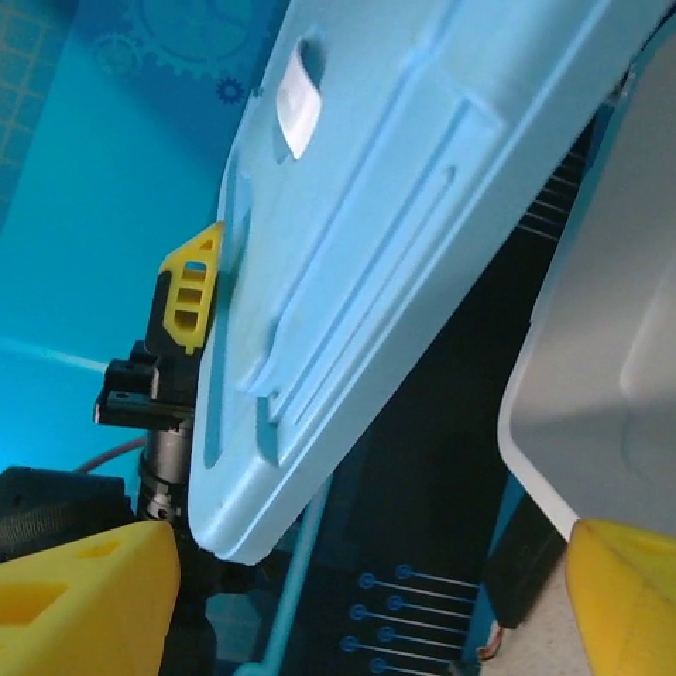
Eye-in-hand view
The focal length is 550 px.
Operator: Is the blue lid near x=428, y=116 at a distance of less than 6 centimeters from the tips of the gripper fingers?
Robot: No
